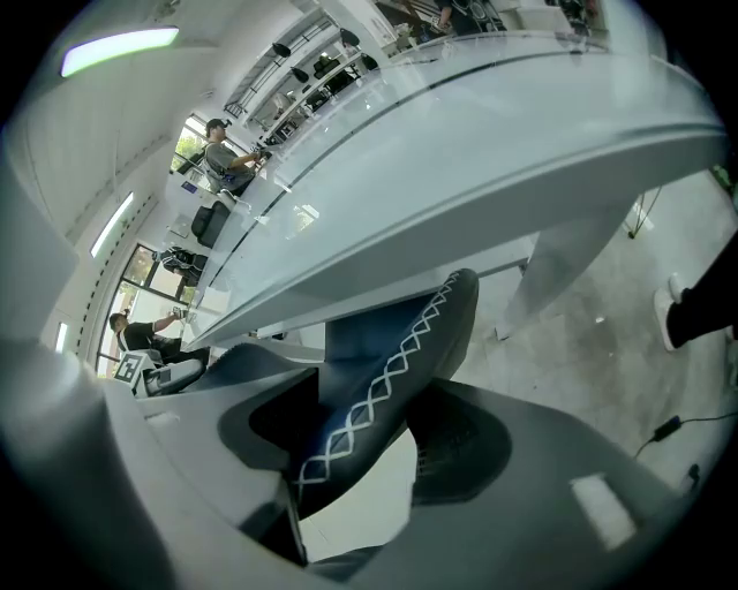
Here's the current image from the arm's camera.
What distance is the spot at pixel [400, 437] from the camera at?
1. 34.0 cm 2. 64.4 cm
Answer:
2
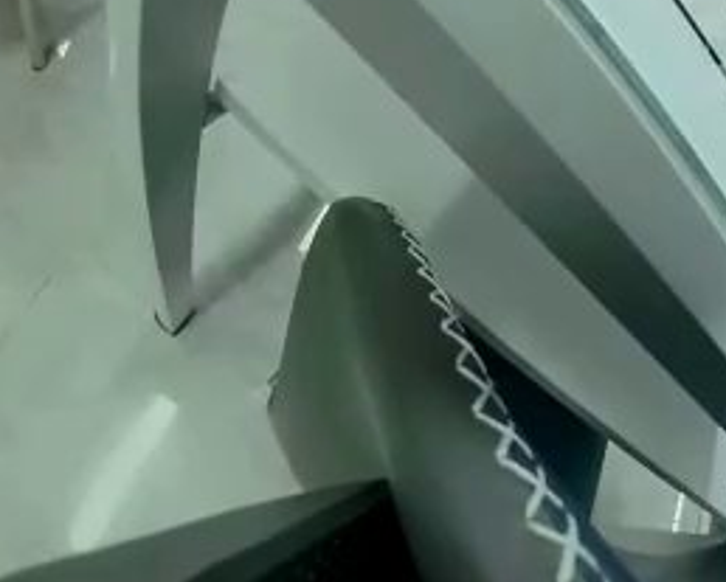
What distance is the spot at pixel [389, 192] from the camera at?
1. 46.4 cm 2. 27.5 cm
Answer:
2
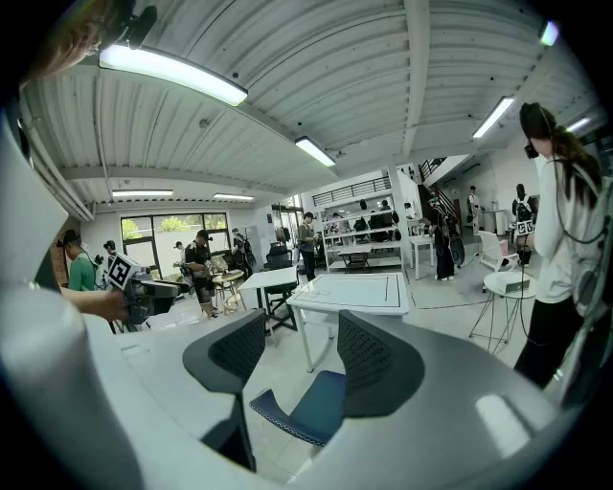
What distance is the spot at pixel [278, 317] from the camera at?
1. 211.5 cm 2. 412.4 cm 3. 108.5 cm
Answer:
1
